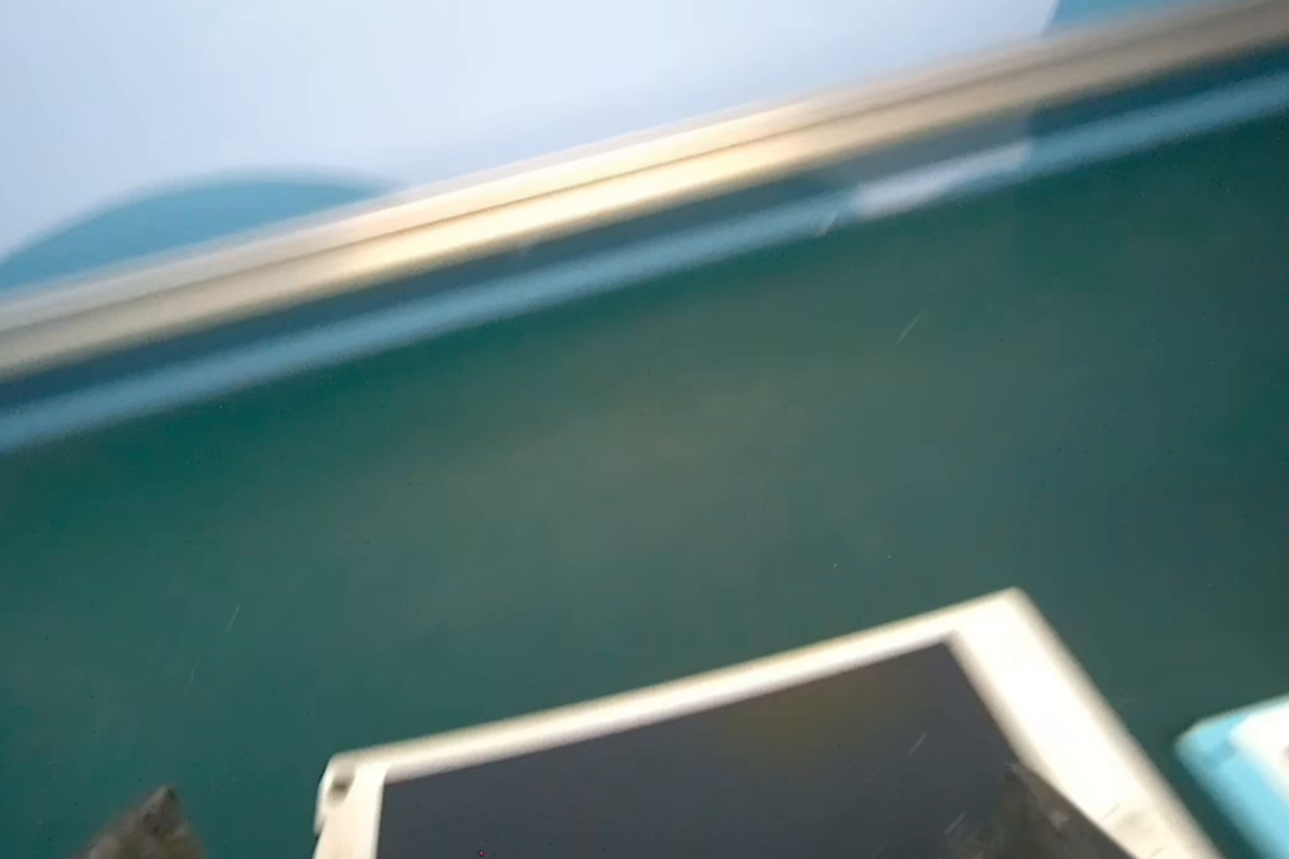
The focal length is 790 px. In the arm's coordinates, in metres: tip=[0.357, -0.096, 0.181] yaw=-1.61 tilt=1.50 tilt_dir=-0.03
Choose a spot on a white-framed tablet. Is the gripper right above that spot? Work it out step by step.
White-framed tablet: pixel (673, 815)
Where the gripper would land: below the image
Error right in the image: about 0.007 m
Error up in the image: about 0.084 m
Image right, in the arm's axes = (cos(yaw), sin(yaw)) = (cos(-1.61), sin(-1.61)) = (-0.039, -0.999)
Image up, in the arm's axes = (-sin(yaw), cos(yaw)) = (0.999, -0.039)
Move = error right * image right + error up * image up = 0.007 * (-0.039, -0.999) + 0.084 * (0.999, -0.039) = (0.084, -0.010) m
Target = tip + move = (0.357, -0.096) + (0.084, -0.010) = (0.441, -0.106) m
Distance to move = sqrt(0.084^2 + (-0.010)^2) = 0.085 m
Lined up (within 0.02 m)? 0.085 >= 0.02, so no
